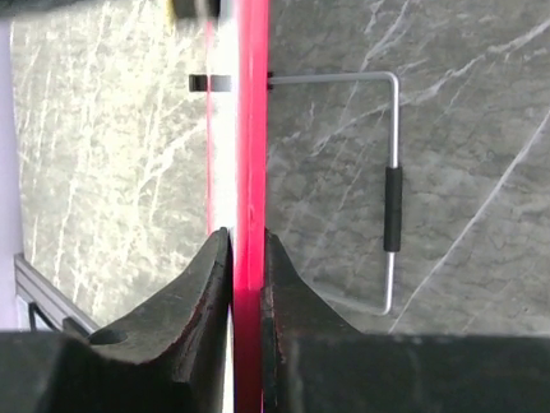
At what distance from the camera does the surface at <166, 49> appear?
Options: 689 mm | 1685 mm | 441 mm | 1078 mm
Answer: 441 mm
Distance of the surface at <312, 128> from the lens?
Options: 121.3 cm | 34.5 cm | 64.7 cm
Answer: 34.5 cm
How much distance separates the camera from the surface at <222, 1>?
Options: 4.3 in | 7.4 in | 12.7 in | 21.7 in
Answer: 7.4 in
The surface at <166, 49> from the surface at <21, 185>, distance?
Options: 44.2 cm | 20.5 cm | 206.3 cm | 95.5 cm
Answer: 44.2 cm
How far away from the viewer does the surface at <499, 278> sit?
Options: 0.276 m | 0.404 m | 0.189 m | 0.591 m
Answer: 0.276 m
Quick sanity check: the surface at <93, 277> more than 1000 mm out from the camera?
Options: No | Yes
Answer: No
